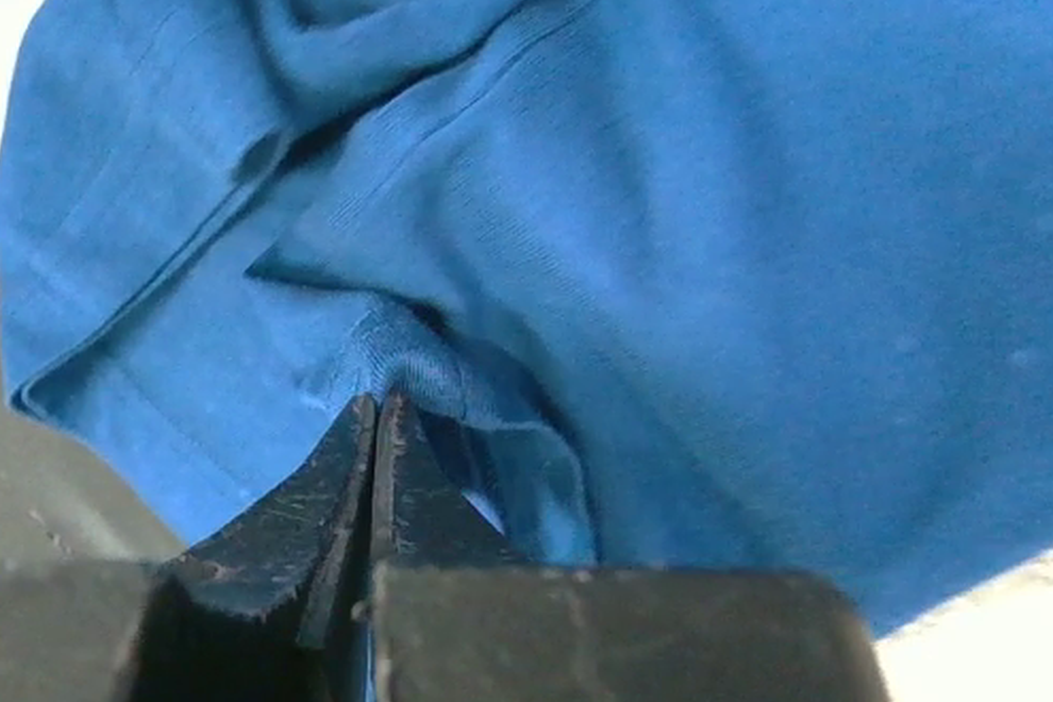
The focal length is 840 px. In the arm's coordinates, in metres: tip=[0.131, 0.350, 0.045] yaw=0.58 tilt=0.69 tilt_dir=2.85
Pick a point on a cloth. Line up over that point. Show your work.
Cloth: at (637, 137)
Going straight down, the gripper lands at: (446, 364)
Offset right in the picture ≈ 0.036 m
Offset up in the picture ≈ 0.050 m
Picture right, in the arm's axes = (cos(yaw), sin(yaw)) = (cos(0.58), sin(0.58)) = (0.836, 0.548)
Picture up, in the arm's axes = (-sin(yaw), cos(yaw)) = (-0.548, 0.836)
Move = offset right × picture right + offset up × picture up = 0.036 × (0.836, 0.548) + 0.050 × (-0.548, 0.836) = (0.003, 0.062) m
New position = tip + move = (0.131, 0.350) + (0.003, 0.062) = (0.134, 0.412) m
Length of the move = √(0.003² + 0.062²) = 0.062 m
Lined up before moving (within 0.02 m)? 0.062 ≥ 0.02, so no
